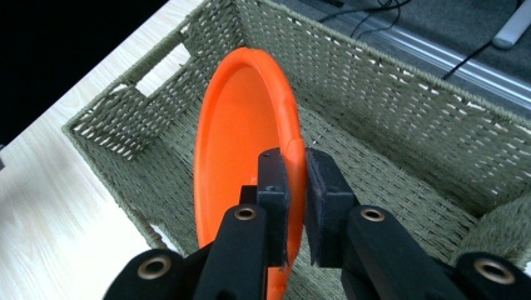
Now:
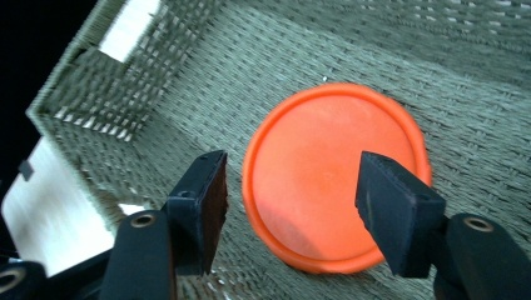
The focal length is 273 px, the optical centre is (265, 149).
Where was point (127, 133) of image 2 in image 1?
[130, 153]
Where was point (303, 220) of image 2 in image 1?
hidden
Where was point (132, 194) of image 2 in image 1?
[151, 215]
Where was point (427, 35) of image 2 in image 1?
[382, 135]
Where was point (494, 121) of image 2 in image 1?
[413, 204]
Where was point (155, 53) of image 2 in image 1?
[174, 93]
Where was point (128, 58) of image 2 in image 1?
[153, 94]
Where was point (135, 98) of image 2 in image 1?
[147, 125]
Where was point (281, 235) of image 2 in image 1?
hidden
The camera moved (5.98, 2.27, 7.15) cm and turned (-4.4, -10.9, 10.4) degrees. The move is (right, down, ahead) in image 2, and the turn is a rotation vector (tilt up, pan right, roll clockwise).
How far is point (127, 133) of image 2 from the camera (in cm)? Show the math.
In image 1: (130, 153)
Lens distortion: small
With the camera's turn undone = (130, 153) rotated by (4.4, 10.9, -10.4) degrees = (190, 151)
Shift in x = 190 - 127 = 63 px
Pixels from centre = 190 - 265 = -75 px
Depth = (focal length * move right - pixels from centre * move ahead) / shift = (273 * 5.98 - (-75) * 7.15) / 63 = (1632.54 - (-536.25)) / 63 = 2168.79 / 63 = 34.4 cm
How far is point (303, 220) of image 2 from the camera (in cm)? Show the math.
In image 1: hidden, so can't triangulate
Estimated depth: about 21.5 cm
